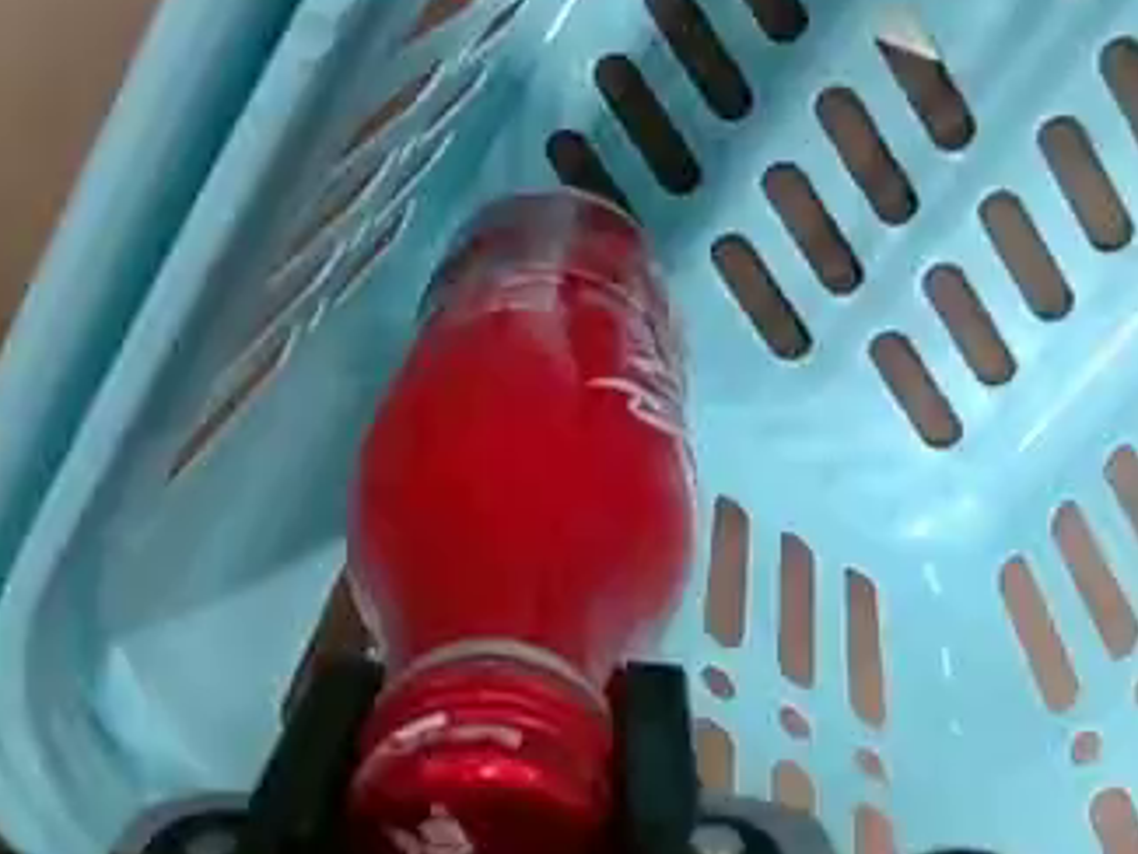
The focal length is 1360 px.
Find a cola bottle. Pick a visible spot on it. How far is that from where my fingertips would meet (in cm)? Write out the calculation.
Where the fingertips would meet: at (504, 743), depth ≈ 15.6 cm
Cola bottle: at (519, 477), depth ≈ 17.6 cm
Ahead = object depth - fingertip depth = 17.6 - 15.6 = 2.0 cm
Right of the fingertips ≈ 0.1 cm
Down from the fingertips ≈ -2.8 cm
Straight-line distance = √(ahead² + right² + down²) = √(2.0² + 0.1² + (-2.8)²) = 3.4 cm
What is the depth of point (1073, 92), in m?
0.309
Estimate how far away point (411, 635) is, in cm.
16.2
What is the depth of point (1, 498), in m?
0.163
